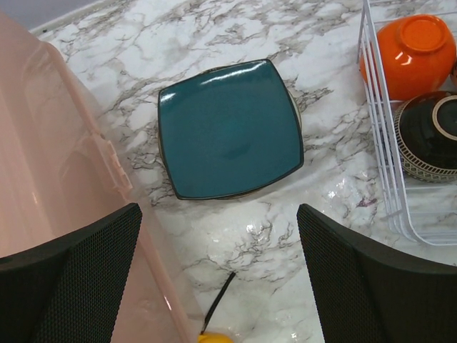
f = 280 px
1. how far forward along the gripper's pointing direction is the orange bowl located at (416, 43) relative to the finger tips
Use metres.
0.243 metres
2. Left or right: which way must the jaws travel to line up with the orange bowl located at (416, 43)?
right
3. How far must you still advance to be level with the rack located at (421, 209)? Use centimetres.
11.1 centimetres
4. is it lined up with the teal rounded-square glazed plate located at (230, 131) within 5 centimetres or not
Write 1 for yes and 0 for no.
0
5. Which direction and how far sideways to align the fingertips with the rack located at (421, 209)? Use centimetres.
25.0 centimetres to the right
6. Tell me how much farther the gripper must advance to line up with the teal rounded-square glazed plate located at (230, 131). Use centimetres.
20.7 centimetres
